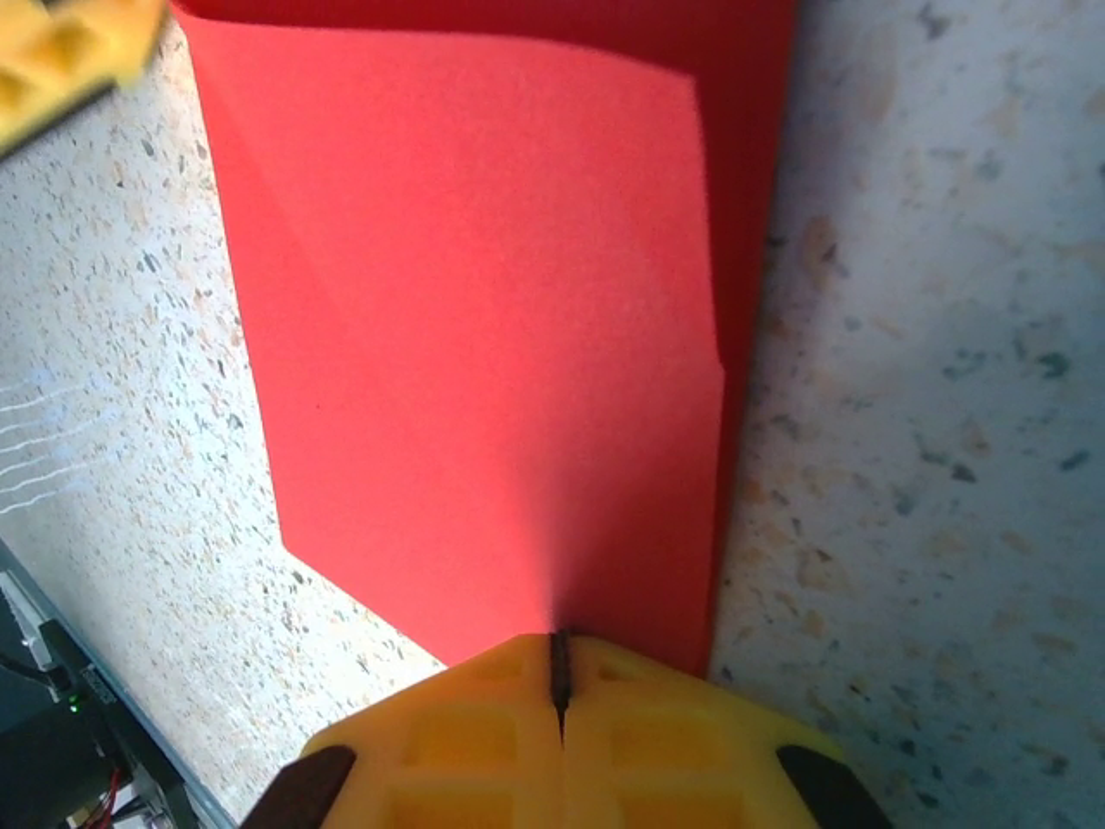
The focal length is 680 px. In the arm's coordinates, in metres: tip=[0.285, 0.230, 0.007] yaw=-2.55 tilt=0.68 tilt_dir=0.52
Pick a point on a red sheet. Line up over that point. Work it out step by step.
Red sheet: at (496, 202)
Where the gripper would land: (573, 664)
Error right in the picture ≈ -0.006 m
Error up in the picture ≈ 0.062 m
Picture right, in the arm's axes = (cos(yaw), sin(yaw)) = (cos(-2.55), sin(-2.55)) = (-0.830, -0.558)
Picture up, in the arm's axes = (-sin(yaw), cos(yaw)) = (0.558, -0.830)
Move = error right × picture right + error up × picture up = -0.006 × (-0.830, -0.558) + 0.062 × (0.558, -0.830) = (0.040, -0.048) m
Goal = tip + move = (0.285, 0.230) + (0.040, -0.048) = (0.325, 0.182) m
Distance to move = √(0.040² + (-0.048)²) = 0.062 m
Lined up already (within 0.02 m)? 0.062 ≥ 0.02, so no
